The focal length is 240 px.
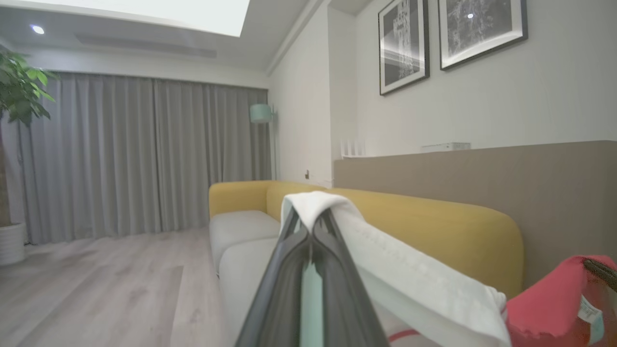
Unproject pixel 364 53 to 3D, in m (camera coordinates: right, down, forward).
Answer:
(0.476, -1.107, 1.980)

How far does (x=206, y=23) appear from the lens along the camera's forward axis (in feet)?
8.004

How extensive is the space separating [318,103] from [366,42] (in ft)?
2.073

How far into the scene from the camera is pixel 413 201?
0.984m

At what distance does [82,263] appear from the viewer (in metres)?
2.086

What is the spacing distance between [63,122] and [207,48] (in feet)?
6.495

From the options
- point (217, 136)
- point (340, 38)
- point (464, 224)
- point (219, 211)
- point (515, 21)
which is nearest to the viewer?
point (464, 224)

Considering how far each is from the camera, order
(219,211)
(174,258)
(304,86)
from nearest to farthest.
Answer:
(174,258)
(304,86)
(219,211)

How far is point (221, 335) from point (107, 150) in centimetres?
304.7

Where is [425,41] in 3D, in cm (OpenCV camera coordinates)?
(71.6, -86.6, 140.0)

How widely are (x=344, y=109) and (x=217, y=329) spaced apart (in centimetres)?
182.7

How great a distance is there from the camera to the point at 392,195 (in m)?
1.156

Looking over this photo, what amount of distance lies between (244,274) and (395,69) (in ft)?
5.307

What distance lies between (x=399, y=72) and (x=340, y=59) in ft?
2.058

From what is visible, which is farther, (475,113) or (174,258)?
(174,258)

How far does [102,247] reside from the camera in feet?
8.295

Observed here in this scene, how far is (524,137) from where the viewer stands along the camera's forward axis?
0.995 m

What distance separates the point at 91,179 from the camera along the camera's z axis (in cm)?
286.6

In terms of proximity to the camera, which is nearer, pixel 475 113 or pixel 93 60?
pixel 475 113

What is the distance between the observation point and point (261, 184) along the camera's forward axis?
2.862m

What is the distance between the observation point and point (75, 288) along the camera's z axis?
1.611 metres

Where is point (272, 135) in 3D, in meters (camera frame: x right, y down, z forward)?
(-0.550, -0.754, 3.647)

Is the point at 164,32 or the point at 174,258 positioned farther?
the point at 164,32
